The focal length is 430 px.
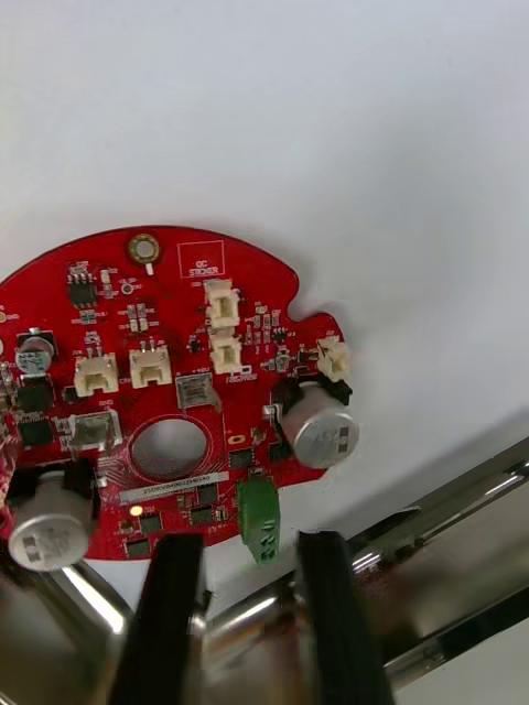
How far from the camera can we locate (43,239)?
9.8 centimetres

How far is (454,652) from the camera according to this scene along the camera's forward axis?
11.2 centimetres

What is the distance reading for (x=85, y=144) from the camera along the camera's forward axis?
94 mm

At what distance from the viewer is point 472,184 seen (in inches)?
4.21

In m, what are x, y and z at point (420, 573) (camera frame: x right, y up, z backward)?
(0.047, -0.065, -0.121)

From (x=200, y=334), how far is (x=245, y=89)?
0.180 ft

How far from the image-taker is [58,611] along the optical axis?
0.12m

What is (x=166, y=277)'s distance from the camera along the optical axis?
0.295 ft

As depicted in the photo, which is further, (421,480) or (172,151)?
(421,480)

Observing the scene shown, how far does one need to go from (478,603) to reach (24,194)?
152mm

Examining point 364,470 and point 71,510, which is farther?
point 364,470

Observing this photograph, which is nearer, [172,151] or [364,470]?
[172,151]

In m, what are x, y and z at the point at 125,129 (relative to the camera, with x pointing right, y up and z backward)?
(-0.028, 0.046, -0.094)

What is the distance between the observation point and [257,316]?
0.315 ft

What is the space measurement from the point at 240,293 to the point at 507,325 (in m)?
0.08

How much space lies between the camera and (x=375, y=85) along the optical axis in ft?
0.32

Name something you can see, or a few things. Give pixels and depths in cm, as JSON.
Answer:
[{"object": "metal tray", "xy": [442, 518], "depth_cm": 12.6}, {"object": "round red circuit board", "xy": [254, 274], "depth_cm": 9.2}]
